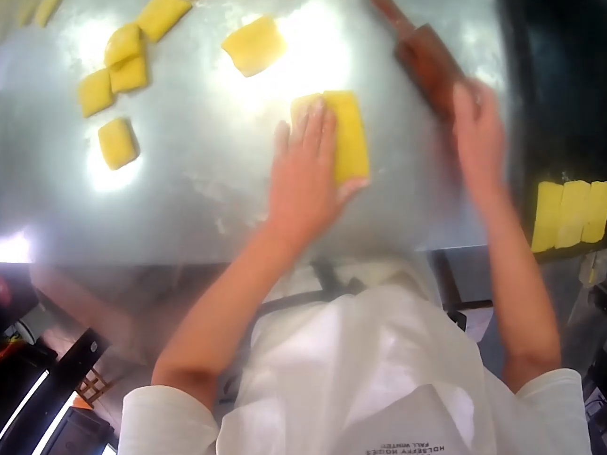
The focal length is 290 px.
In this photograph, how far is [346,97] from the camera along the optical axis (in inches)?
13.93

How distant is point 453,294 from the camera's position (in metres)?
0.77

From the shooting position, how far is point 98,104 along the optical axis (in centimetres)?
35.0

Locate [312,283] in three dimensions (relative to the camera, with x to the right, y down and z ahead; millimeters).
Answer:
(12, 78, 403)

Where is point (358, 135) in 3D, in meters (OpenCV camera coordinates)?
(0.073, -0.122, 0.367)

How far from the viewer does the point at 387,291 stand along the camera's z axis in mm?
310

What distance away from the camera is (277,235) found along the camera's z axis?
352 mm

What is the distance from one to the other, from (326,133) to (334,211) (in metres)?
0.10

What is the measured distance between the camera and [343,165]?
36.4 centimetres

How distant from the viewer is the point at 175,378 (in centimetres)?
30.3

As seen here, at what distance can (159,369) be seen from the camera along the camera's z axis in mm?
303

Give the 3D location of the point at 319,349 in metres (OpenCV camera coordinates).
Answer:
(0.015, 0.115, 0.257)

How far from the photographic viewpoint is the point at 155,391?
0.24 metres
